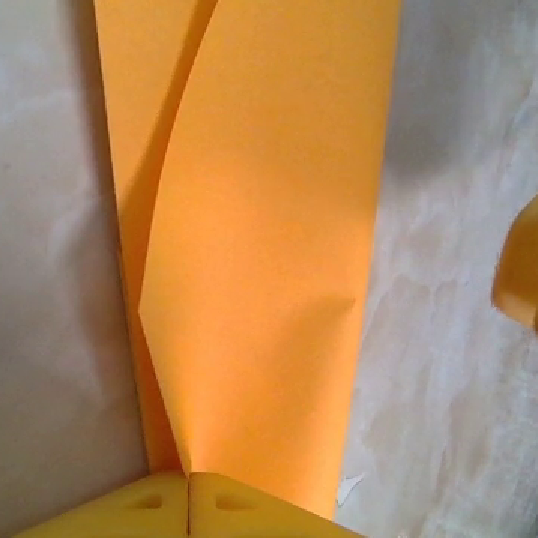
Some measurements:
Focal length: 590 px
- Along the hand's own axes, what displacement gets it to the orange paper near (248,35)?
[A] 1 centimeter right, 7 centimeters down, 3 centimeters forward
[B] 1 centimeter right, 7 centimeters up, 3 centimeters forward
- [B]
